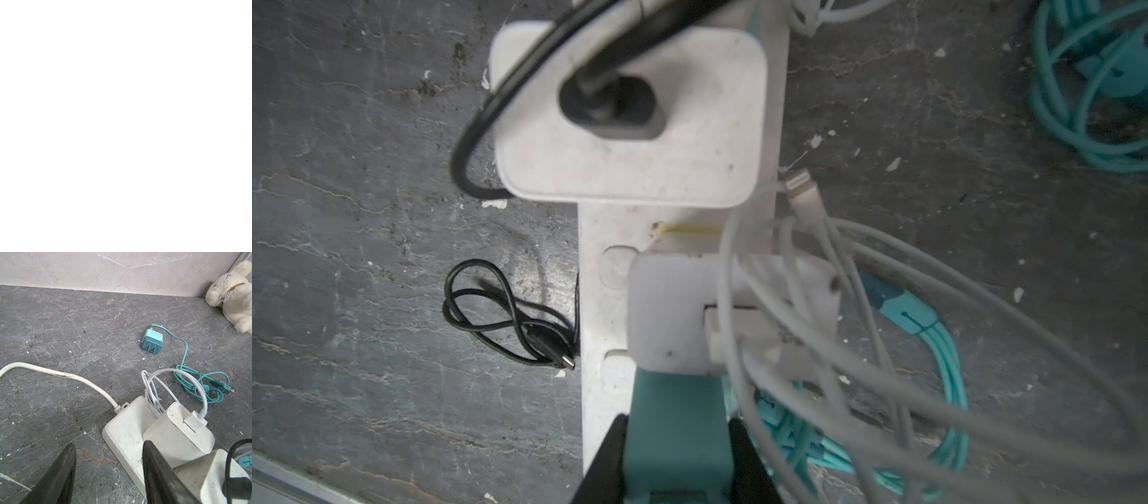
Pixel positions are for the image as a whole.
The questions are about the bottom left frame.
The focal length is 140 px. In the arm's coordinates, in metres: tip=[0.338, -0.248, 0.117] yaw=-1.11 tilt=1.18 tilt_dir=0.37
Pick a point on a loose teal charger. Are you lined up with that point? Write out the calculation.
Loose teal charger: at (152, 342)
Where the gripper would land if lowered straight down: (91, 474)
Gap right in the image ~ 0.109 m
Gap up in the image ~ 0.218 m
Image right, in the arm's axes = (cos(yaw), sin(yaw)) = (cos(-1.11), sin(-1.11)) = (0.445, -0.896)
Image up, in the arm's axes = (-sin(yaw), cos(yaw)) = (0.896, 0.445)
Move = gap right * image right + gap up * image up = 0.109 * (0.445, -0.896) + 0.218 * (0.896, 0.445) = (0.244, -0.001) m
Goal = tip + move = (0.338, -0.248) + (0.244, -0.001) = (0.582, -0.249) m
Length of the move = sqrt(0.244**2 + (-0.001)**2) = 0.244 m
Lined up (within 0.02 m)? 0.244 >= 0.02, so no
